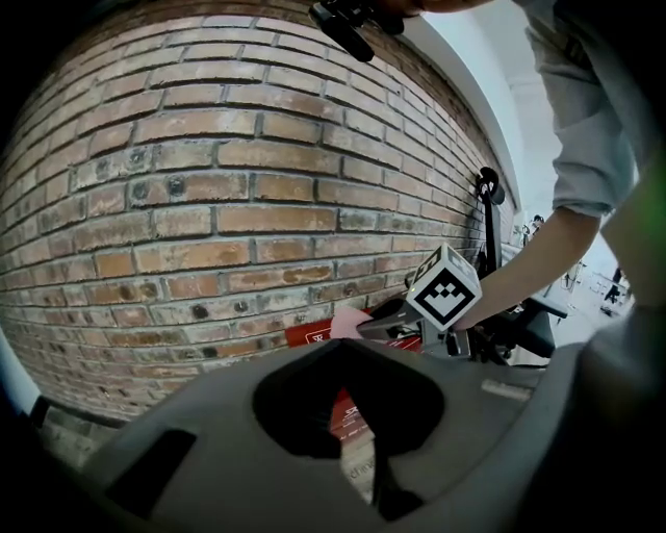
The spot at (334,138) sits 0.28 m from the camera.
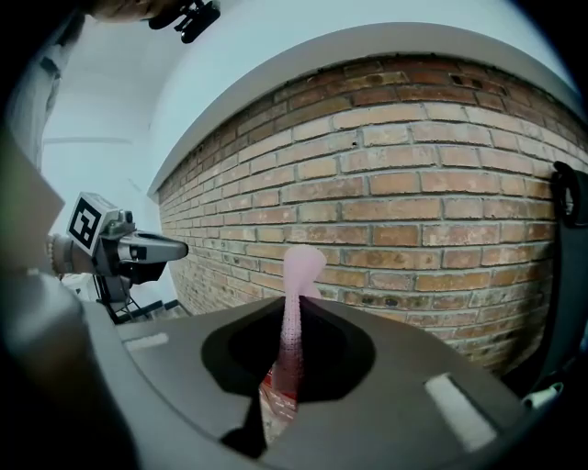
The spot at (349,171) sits 0.31 m from the camera.
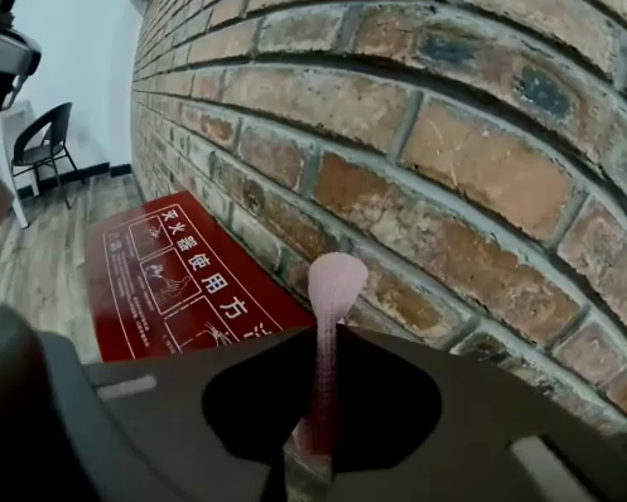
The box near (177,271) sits 0.20 m from the camera.
